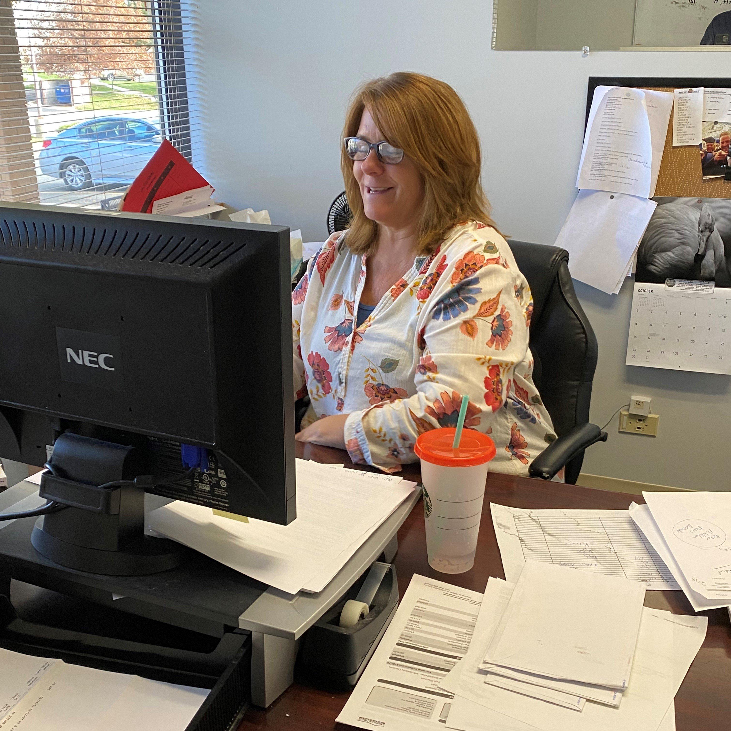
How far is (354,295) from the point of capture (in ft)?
5.71

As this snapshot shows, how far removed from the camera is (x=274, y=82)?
2781 millimetres

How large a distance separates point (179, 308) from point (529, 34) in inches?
79.2

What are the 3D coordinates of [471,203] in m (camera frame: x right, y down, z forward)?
(0.24, -0.36, 1.72)

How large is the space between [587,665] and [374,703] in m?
0.24

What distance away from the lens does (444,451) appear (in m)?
1.00

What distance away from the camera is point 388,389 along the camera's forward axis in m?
1.63

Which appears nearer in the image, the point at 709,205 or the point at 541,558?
the point at 541,558

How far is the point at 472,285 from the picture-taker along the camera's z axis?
1520mm

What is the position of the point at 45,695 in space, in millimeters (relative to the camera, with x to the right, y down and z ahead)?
(-346, 356, 836)

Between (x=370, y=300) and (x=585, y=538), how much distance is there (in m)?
0.79

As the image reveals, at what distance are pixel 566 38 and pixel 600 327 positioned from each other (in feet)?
3.04

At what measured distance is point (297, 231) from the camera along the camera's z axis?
2791mm

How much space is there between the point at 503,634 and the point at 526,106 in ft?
6.46

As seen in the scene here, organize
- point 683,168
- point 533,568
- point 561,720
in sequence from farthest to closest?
point 683,168
point 533,568
point 561,720

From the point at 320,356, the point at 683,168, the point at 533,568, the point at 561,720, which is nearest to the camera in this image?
the point at 561,720

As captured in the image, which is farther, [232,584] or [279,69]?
[279,69]

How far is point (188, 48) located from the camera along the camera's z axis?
2889 millimetres

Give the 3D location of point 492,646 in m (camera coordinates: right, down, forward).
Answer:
(0.15, 0.32, 0.89)

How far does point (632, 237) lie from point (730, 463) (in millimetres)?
833

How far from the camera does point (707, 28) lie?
227 centimetres

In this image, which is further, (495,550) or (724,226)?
(724,226)

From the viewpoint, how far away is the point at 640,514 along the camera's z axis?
1162mm
